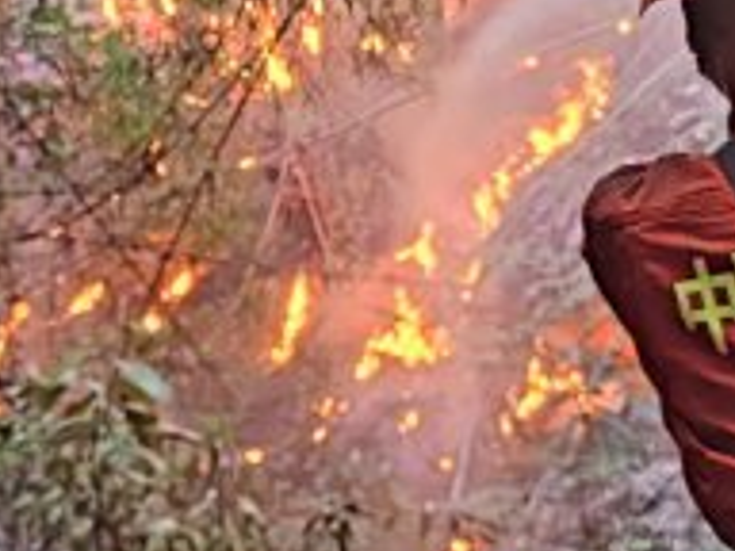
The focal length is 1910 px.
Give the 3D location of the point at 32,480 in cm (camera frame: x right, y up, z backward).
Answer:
(-63, -38, -358)

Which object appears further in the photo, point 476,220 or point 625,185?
point 476,220

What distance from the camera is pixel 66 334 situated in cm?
551

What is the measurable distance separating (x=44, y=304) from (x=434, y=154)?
2.00m

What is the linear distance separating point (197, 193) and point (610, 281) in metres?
3.79

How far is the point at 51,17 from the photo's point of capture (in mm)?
3993

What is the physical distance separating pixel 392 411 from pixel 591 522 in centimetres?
87

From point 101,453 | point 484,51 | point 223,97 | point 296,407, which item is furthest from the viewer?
point 484,51

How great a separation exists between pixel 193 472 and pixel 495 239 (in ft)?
9.97

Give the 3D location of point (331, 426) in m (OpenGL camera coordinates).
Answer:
(-0.12, -0.47, -6.06)

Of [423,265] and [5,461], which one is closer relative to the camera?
[5,461]

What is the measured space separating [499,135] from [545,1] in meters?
0.88

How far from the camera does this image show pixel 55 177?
17.0 ft

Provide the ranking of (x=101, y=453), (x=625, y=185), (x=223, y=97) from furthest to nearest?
(x=223, y=97) > (x=101, y=453) > (x=625, y=185)

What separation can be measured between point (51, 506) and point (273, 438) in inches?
98.5

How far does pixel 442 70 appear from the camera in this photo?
735 cm

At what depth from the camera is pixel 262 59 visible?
496 centimetres

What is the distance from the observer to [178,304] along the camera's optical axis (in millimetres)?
5798

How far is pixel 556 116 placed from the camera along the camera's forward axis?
23.7 ft

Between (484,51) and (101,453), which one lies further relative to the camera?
(484,51)

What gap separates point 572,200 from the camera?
6798mm

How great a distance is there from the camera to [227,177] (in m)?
5.93

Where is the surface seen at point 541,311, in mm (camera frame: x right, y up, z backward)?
(567, -117, -6307)
